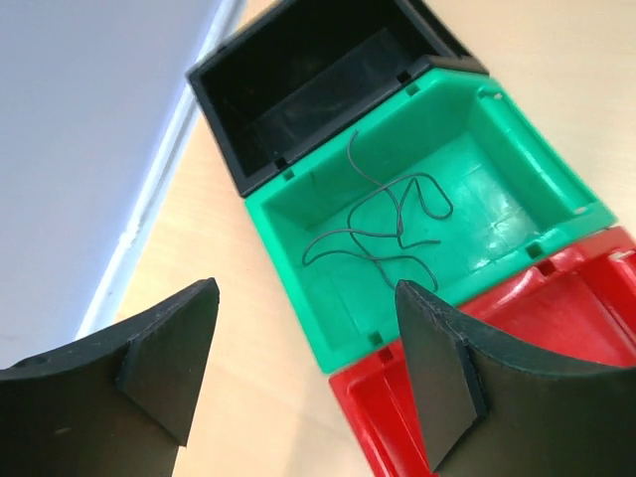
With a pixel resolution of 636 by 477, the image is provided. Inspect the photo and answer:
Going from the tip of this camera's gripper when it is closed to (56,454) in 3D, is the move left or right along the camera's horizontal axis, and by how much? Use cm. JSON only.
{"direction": "left", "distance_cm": 3.8}

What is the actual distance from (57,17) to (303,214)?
0.233 m

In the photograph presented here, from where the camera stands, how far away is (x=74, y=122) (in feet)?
1.044

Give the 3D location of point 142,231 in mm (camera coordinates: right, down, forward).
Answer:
(-178, -13, 386)

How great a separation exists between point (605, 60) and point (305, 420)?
1.090 ft

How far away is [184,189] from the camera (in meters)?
0.371

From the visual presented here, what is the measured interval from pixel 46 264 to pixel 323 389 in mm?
262

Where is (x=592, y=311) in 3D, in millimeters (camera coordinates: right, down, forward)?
(168, 42, 237)

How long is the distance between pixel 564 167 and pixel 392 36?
0.596 feet

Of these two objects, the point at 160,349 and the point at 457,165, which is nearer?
the point at 160,349

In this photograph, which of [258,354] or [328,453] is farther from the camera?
[258,354]

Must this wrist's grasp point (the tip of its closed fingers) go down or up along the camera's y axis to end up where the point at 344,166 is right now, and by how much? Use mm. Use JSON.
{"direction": "up", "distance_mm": 66}

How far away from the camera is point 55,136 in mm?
309

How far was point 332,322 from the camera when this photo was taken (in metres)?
0.238

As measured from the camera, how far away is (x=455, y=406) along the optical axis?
85 mm

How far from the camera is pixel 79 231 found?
1.158ft

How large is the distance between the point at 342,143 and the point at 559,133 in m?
0.157

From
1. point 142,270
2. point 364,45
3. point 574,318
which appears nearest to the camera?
point 574,318

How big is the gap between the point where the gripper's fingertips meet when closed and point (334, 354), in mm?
74

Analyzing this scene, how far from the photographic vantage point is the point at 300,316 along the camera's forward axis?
220 millimetres

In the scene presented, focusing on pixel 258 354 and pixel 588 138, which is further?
pixel 258 354

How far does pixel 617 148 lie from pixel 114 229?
42.4 cm

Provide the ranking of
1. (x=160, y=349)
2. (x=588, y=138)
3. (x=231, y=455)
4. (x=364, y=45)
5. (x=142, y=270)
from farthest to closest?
(x=142, y=270)
(x=364, y=45)
(x=231, y=455)
(x=588, y=138)
(x=160, y=349)

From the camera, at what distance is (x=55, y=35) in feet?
0.939

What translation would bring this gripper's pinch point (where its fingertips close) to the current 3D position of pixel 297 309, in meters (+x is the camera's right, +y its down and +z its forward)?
(-0.007, 0.021, 0.073)

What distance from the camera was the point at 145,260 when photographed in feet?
1.213

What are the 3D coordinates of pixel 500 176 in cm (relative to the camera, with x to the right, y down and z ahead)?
(12.6, -4.7, 27.1)
